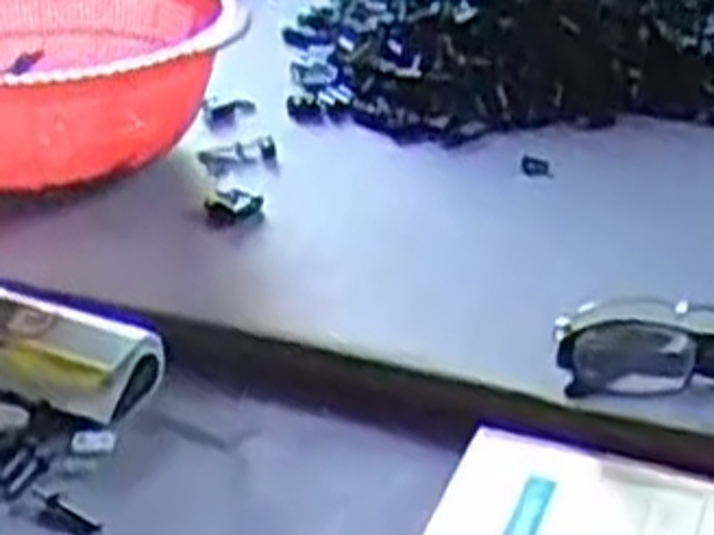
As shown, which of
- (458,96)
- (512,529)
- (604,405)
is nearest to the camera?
(512,529)

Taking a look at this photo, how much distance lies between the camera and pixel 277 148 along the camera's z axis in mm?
931

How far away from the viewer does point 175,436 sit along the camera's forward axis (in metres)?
0.685

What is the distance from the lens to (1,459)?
0.657 meters

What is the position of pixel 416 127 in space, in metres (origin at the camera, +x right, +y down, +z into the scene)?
(0.038, -0.090, 0.953)

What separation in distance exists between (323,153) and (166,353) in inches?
9.84

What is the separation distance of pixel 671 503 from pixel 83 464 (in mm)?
255

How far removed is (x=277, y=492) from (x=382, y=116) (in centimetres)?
39.8

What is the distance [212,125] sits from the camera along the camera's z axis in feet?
3.203

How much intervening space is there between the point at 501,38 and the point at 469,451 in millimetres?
405

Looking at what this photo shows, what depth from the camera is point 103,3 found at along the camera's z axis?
101.7 cm

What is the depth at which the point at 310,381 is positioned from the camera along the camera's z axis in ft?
2.284

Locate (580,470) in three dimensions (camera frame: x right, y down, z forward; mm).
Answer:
(94, 86, 627)

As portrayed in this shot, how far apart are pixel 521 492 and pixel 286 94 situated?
0.482 metres

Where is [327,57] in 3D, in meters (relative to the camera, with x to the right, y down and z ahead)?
(-0.021, -0.150, 1.070)

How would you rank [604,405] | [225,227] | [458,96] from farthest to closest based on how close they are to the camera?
[458,96]
[225,227]
[604,405]

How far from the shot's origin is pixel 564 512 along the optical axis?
0.605 metres

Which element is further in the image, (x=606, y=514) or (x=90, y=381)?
(x=90, y=381)

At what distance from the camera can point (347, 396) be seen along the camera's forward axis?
2.258ft

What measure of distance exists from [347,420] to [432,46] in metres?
0.380

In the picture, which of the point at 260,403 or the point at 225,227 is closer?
the point at 260,403

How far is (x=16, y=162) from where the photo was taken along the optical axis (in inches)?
33.79

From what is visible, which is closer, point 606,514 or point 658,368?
point 606,514
